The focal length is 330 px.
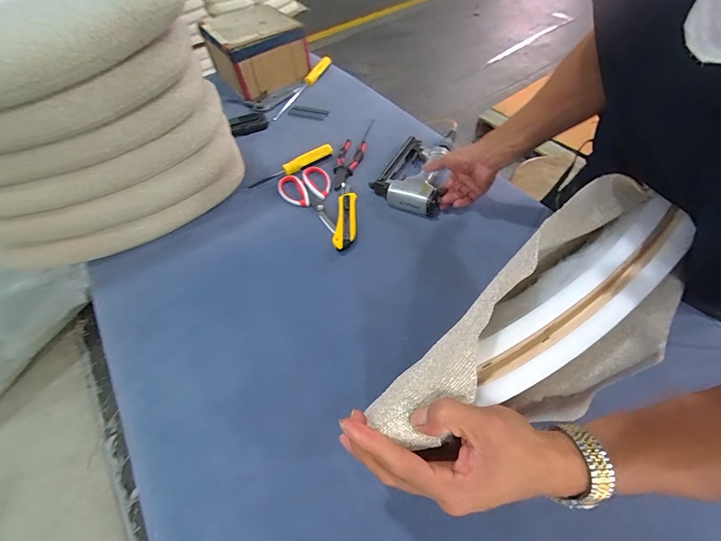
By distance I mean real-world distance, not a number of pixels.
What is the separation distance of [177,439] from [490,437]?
39.0cm

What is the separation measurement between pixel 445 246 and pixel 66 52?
577mm

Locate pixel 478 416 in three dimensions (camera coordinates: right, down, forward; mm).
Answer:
(79, 98, 225)

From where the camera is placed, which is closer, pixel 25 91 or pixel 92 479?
pixel 25 91

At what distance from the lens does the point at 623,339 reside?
30.8cm

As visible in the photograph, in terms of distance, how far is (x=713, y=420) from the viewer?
0.769 ft

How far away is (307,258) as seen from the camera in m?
0.586

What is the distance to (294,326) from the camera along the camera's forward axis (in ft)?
1.699

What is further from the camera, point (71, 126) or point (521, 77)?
point (521, 77)

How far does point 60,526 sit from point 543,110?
66.18 inches

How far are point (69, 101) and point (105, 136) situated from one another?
2.27 inches

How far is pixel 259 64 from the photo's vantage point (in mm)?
827

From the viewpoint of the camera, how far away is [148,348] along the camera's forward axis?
1.668ft

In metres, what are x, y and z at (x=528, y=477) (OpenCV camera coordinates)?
(0.112, 0.137, 0.222)

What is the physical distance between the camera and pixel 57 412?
123.7cm

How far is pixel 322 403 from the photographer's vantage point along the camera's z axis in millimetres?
443

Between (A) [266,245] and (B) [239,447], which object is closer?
(B) [239,447]

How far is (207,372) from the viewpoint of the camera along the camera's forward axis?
0.477 meters

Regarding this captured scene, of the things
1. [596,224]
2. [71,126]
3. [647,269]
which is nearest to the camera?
[647,269]

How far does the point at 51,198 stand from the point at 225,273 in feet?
0.936

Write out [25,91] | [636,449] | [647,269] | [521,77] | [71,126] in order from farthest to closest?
[521,77] > [71,126] > [25,91] > [647,269] > [636,449]

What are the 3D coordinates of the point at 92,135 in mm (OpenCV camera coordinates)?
(-389, -196, 485)

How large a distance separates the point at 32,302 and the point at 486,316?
4.690ft
